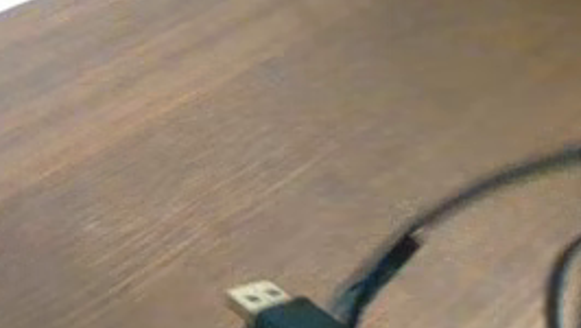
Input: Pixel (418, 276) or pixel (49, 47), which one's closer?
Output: Pixel (418, 276).
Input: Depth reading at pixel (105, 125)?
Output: 51.2 cm.
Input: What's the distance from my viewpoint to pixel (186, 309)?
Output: 43.7 cm.
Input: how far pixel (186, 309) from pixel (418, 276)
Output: 14.3 cm.
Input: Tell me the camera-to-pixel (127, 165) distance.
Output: 49.4 cm.
